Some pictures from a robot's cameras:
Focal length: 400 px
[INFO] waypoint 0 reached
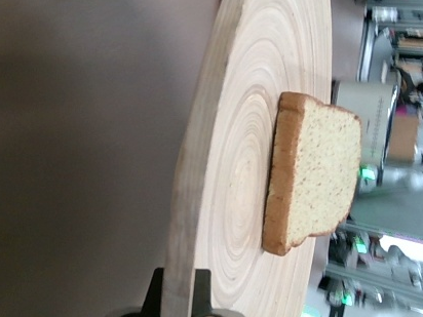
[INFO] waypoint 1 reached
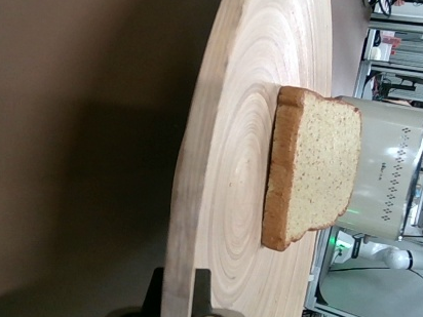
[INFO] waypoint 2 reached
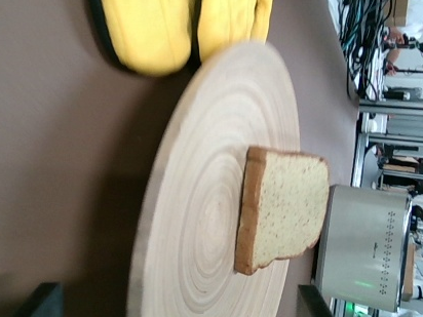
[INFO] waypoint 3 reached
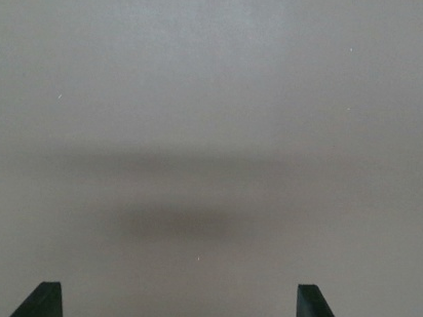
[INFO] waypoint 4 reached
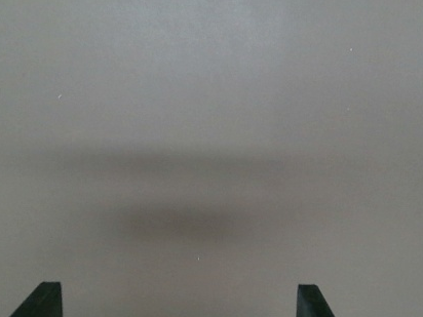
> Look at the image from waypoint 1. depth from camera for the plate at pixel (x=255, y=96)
Around 230 mm.
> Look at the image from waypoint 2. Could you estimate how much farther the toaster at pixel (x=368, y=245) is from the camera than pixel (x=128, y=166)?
Around 581 mm.
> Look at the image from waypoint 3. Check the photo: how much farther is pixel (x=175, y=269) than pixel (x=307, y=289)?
Around 395 mm.
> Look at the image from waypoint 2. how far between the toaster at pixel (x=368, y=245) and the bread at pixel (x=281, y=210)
Around 531 mm.
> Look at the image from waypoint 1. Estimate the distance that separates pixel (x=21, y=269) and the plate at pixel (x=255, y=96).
Around 150 mm.
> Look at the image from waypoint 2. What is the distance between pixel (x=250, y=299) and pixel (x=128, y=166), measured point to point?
Around 211 mm.
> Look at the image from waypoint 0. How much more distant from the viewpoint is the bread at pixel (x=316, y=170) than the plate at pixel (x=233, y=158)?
Around 82 mm.
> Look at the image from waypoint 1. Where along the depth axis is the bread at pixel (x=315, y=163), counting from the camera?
Around 295 mm.
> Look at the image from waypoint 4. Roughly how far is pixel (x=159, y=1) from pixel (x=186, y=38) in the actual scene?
Around 54 mm.
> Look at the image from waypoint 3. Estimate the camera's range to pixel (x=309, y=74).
Around 502 mm.
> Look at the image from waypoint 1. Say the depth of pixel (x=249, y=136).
Around 231 mm.
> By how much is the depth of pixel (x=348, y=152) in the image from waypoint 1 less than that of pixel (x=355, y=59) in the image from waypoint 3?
164 mm.
